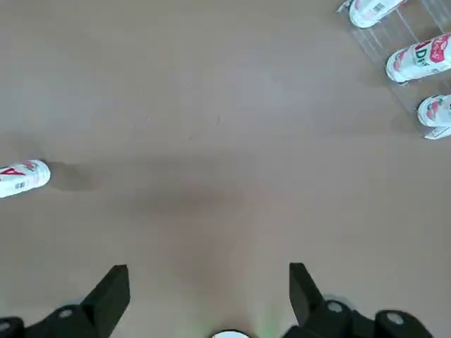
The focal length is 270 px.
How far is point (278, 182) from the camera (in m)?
0.640
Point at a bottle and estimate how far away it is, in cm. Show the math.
Position in the image: (21, 178)
Endpoints: (20, 163), (27, 191)
Apparent size = sqrt((27 - 20)^2 + (191 - 163)^2) = 29 px
Actual size ≈ 6.1 cm
Distance from the camera = focal length * actual size / apparent size = 270 * 6.1 / 29 = 56.8 cm
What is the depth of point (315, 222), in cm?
65.3
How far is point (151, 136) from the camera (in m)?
0.634
